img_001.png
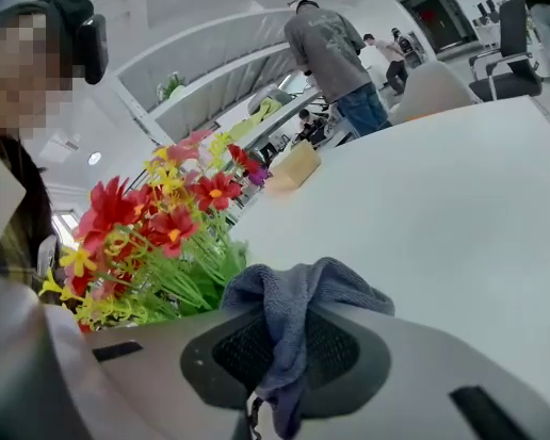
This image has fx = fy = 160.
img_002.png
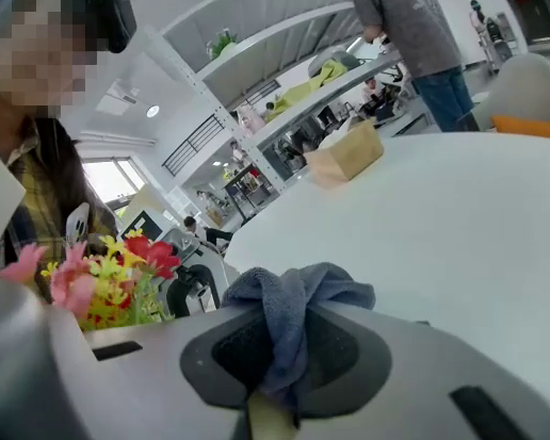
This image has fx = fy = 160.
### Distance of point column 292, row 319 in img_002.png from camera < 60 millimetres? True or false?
false

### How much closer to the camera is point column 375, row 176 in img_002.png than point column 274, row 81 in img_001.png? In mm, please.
1200 millimetres

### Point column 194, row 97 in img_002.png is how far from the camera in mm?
5276 millimetres

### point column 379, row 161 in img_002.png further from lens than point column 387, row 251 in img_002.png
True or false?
true

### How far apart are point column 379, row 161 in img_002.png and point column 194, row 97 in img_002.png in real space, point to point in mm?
7753 millimetres

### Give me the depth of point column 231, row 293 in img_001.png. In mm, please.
99 millimetres

